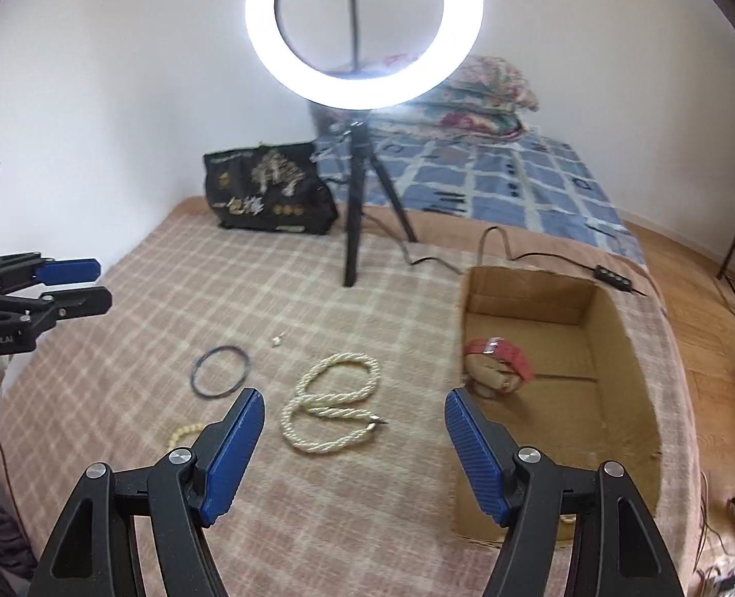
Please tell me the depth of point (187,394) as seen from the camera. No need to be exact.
28 cm
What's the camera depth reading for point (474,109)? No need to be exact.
84 cm
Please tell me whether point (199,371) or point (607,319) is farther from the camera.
Point (199,371)
